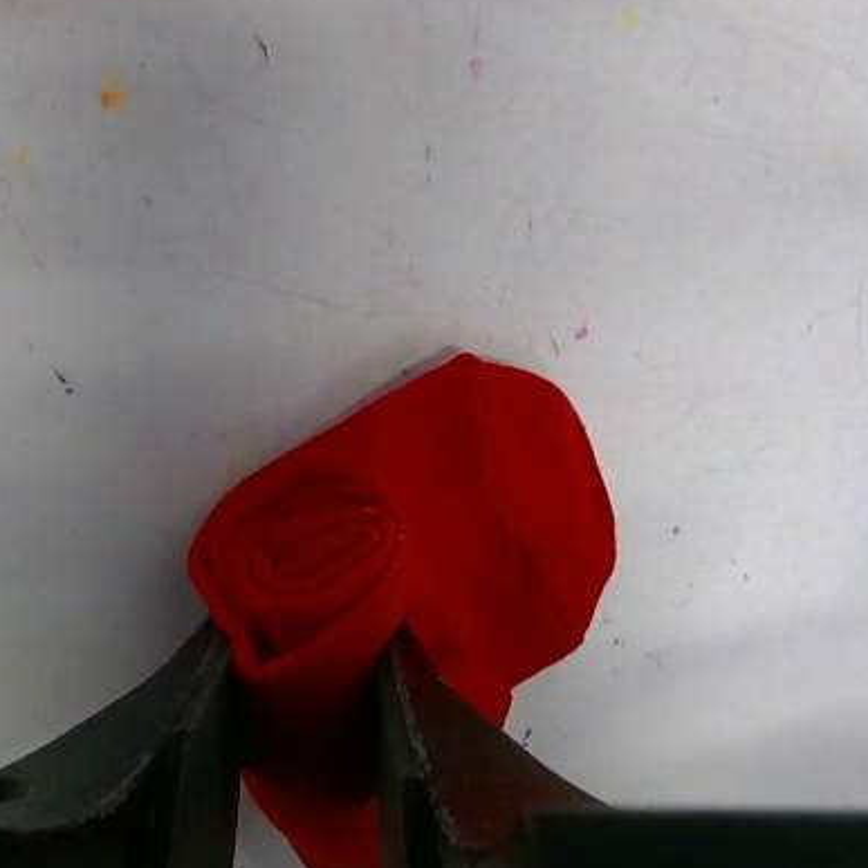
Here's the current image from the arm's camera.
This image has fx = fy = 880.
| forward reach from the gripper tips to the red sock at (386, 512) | 14 millimetres |
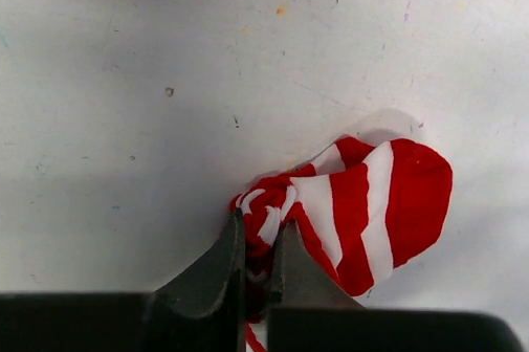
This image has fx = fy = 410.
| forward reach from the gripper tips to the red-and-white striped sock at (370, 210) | 20 millimetres |
